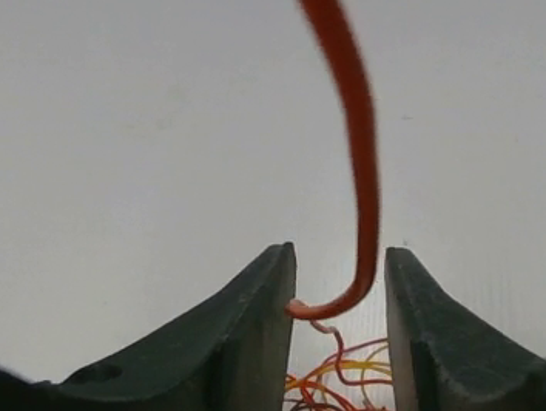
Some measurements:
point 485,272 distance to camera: 336 millimeters
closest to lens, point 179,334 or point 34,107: point 179,334
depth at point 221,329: 93 millimeters
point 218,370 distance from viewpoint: 81 millimeters
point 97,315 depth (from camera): 379 millimeters
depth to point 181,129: 436 millimeters
